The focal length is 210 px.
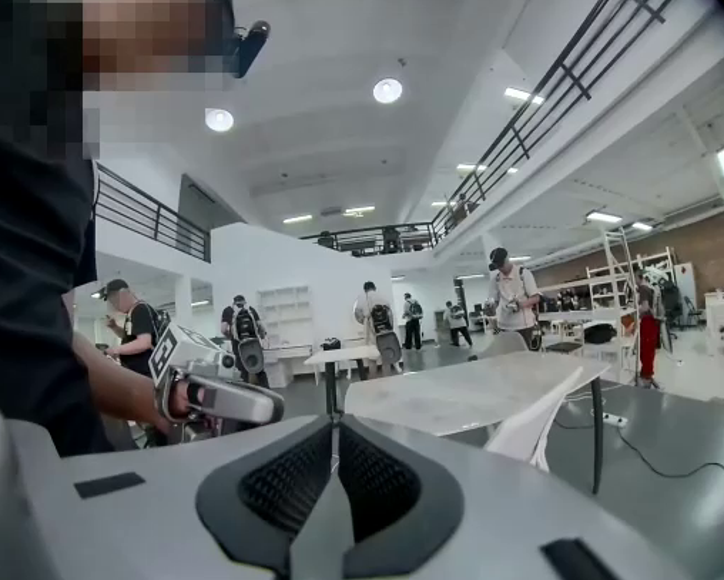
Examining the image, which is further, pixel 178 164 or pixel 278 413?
pixel 178 164

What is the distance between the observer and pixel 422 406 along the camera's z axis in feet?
2.337

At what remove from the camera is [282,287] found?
4.126 m

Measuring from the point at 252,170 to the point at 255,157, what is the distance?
20.52 inches

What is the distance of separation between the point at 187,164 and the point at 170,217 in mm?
1382

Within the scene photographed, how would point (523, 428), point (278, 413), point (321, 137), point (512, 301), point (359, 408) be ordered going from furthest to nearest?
point (321, 137)
point (512, 301)
point (359, 408)
point (523, 428)
point (278, 413)

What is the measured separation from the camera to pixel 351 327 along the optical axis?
4.242 m

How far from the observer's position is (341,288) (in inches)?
170.49

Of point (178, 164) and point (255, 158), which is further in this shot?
point (255, 158)

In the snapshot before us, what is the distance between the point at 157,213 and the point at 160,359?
4.544 m

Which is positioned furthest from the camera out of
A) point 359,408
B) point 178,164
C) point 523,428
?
point 178,164

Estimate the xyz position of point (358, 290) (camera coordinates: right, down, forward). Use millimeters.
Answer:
(-71, -3, 4381)

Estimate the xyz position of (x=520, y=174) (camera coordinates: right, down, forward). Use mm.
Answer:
(2179, -1599, 2490)

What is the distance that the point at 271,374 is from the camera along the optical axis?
3523 millimetres

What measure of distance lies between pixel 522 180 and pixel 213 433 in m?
3.698

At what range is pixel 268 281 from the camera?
4172mm

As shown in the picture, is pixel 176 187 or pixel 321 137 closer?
pixel 176 187

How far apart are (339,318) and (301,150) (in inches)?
177.28

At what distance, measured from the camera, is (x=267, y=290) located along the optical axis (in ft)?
13.334

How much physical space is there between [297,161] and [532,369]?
6.588 meters

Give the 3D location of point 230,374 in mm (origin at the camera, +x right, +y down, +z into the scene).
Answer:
(-166, 105, 230)

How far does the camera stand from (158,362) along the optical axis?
18.0 cm

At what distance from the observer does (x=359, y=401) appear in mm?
853
